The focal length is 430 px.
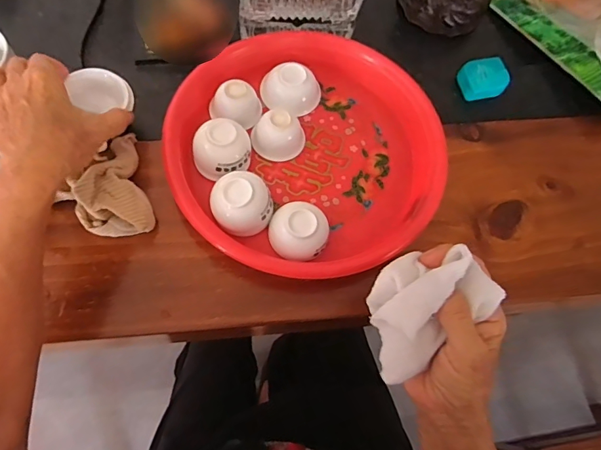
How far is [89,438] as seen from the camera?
0.905 meters

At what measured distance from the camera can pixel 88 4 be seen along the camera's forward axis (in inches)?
18.57

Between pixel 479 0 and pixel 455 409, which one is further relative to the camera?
pixel 479 0

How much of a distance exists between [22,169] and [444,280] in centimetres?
28.9

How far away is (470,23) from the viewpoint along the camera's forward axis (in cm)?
52.2

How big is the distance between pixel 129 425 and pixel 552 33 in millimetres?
1060

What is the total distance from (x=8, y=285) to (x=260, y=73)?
30.6cm

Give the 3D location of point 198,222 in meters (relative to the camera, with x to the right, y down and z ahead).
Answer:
(-0.088, -0.002, 0.357)

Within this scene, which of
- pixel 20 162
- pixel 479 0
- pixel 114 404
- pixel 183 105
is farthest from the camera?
pixel 114 404

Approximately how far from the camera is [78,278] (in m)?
0.352

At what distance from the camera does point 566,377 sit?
3.667 feet

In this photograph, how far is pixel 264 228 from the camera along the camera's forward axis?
1.261ft

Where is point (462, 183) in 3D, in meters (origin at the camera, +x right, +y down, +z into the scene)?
(0.156, -0.040, 0.437)

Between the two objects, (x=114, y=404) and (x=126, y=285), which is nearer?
(x=126, y=285)

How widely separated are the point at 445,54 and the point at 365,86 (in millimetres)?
124

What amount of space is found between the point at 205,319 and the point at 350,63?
0.968ft

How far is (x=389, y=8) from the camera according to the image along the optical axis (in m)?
0.531

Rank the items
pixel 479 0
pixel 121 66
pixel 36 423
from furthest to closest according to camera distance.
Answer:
pixel 36 423 > pixel 479 0 > pixel 121 66

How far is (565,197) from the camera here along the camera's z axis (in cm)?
44.4

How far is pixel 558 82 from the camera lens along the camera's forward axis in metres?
0.500

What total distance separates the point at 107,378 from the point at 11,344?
829 mm

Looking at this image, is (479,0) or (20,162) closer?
(20,162)

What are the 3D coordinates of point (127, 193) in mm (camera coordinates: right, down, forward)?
(-149, -27, 354)
